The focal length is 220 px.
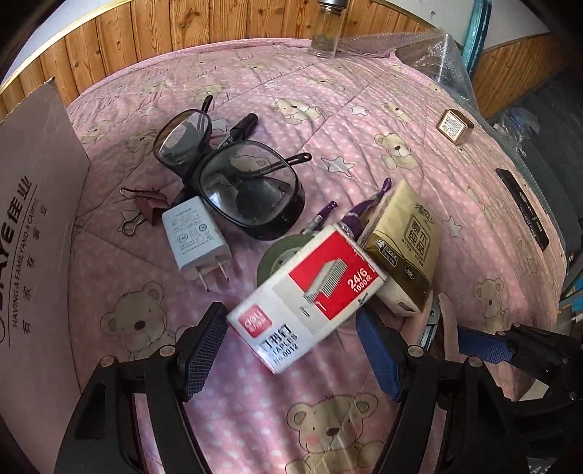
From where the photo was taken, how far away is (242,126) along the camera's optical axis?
0.616ft

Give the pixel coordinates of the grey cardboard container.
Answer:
(32, 203)

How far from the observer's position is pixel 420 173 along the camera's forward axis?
0.658 feet

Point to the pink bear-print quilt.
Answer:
(364, 109)

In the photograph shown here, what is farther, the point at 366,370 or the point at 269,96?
the point at 269,96

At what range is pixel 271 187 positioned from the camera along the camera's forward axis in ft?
0.441

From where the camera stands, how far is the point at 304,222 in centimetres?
15.4

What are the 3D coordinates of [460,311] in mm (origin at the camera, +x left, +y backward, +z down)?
(-133, -134, 51)

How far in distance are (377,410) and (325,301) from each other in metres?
0.080

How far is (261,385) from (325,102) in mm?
306

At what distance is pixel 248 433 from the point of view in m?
0.088

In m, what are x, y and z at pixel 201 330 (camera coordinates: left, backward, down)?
(0.039, -0.086, 0.036)

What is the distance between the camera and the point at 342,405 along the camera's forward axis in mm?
101

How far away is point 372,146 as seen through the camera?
210 millimetres

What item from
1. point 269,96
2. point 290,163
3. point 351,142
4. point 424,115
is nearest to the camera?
point 290,163

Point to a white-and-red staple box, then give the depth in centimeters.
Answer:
[309, 296], 10.1 centimeters

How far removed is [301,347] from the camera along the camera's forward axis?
0.099 meters

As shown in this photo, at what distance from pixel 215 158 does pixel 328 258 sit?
0.095m

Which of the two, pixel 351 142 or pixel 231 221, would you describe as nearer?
pixel 231 221

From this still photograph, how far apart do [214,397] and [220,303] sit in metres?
0.054
